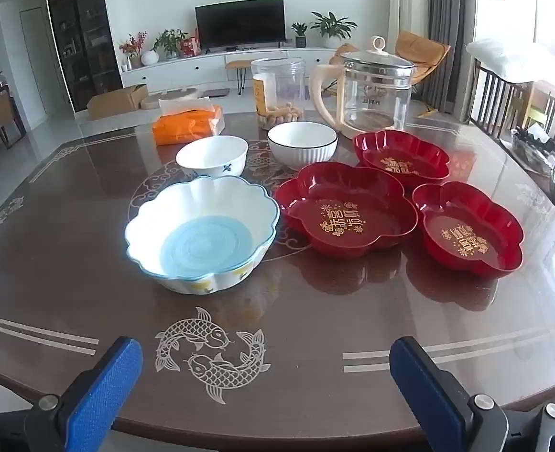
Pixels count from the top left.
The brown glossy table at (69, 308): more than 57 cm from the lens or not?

nope

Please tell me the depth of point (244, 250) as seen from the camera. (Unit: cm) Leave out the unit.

33.7

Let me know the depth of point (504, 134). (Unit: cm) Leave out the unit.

172.2

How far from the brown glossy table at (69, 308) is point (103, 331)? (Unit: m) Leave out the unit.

0.072

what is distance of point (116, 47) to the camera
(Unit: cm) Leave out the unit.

238.5

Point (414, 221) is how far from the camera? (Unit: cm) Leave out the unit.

33.0

